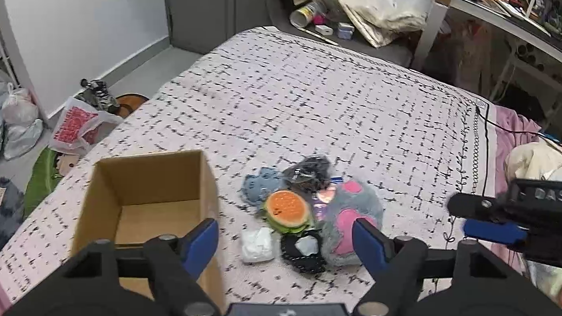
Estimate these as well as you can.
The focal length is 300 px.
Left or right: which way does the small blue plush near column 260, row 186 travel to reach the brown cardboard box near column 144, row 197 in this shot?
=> left
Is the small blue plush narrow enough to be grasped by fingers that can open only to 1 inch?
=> Nope
